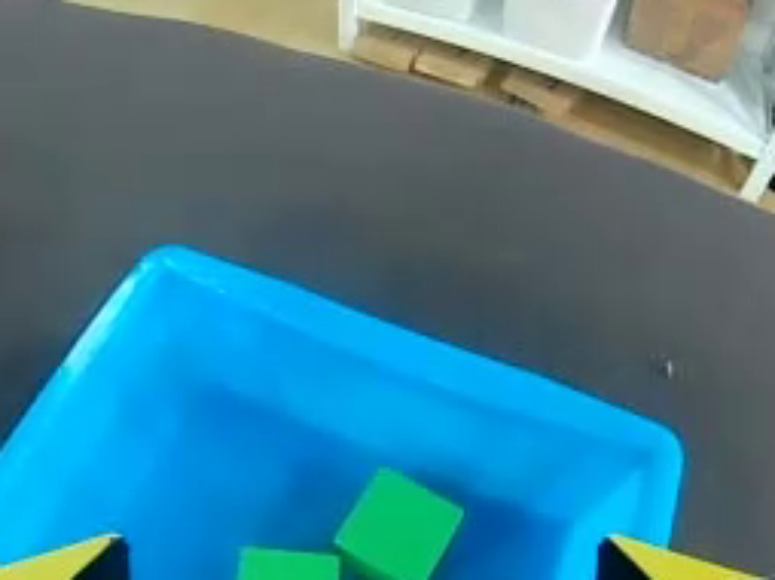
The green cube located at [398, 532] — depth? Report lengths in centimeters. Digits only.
18.3
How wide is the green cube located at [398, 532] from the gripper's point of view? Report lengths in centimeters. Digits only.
2.9
